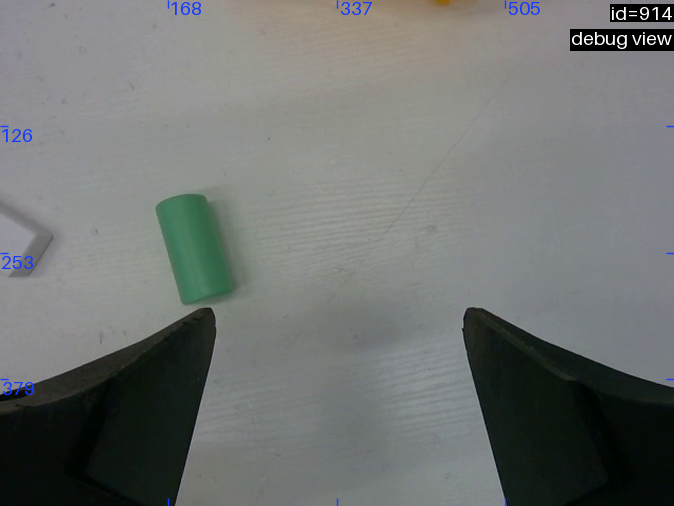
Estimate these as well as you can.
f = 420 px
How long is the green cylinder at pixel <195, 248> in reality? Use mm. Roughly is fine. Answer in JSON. {"estimate_mm": 59}
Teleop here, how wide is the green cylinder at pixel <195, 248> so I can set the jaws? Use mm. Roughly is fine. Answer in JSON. {"estimate_mm": 31}
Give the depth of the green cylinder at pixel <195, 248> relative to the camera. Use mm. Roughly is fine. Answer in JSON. {"estimate_mm": 226}
